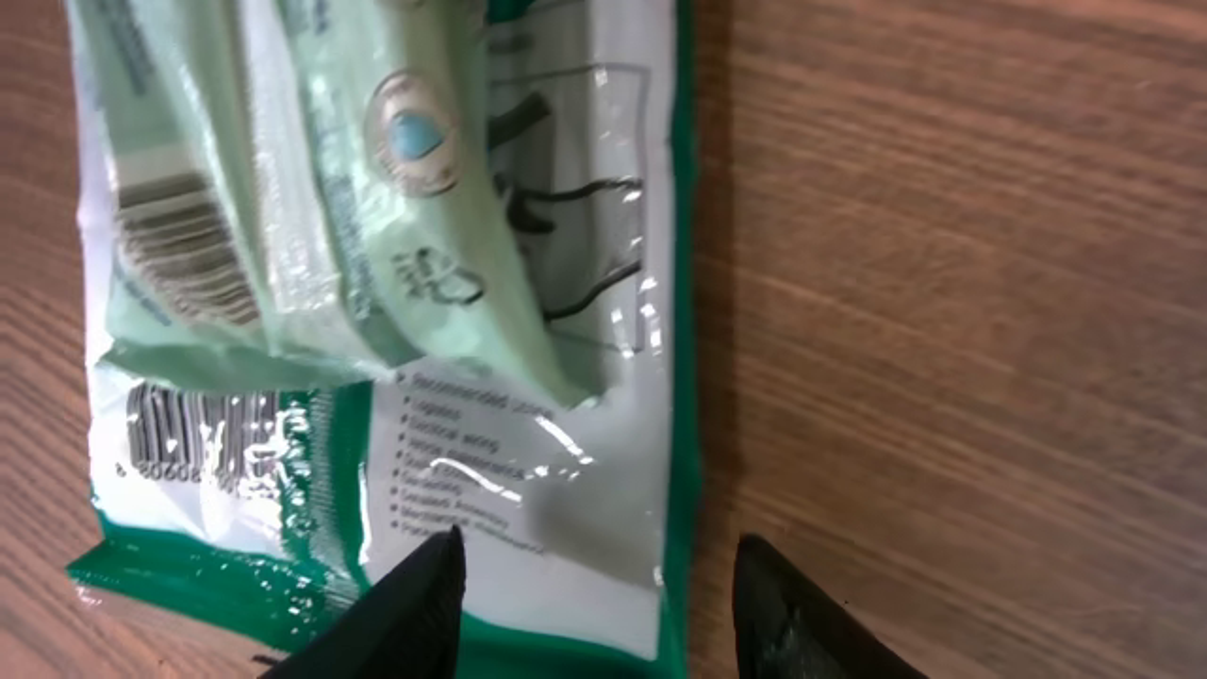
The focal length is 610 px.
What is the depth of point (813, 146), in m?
0.09
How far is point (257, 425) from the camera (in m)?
0.12
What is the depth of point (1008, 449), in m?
0.09
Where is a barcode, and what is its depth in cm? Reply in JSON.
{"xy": [178, 248], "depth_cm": 8.3}
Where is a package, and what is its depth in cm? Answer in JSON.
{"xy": [274, 491], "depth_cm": 12.3}
